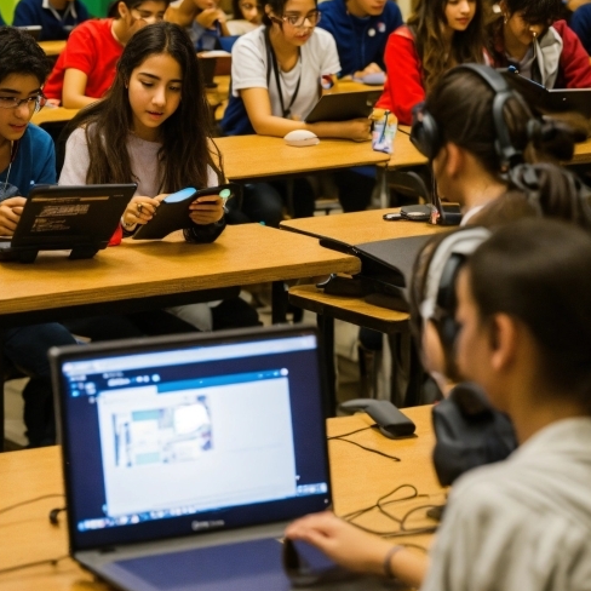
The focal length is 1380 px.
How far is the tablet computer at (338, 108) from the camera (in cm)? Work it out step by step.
Edge pixels: (304, 119), (381, 91)
Physical span ≈ 29.8 cm
Apparent span = √((381 - 304)² + (119 - 91)²) = 82 px
Distance from the camera = focal length · physical span / apparent span = 1380 · 29.8 / 82 = 501.5 cm
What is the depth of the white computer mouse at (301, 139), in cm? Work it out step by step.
Edge pixels: (283, 138), (319, 138)
Physical span ≈ 12.8 cm
Apparent span = 319 - 283 = 36 px
Distance from the camera = focal length · physical span / apparent span = 1380 · 12.8 / 36 = 490.7 cm
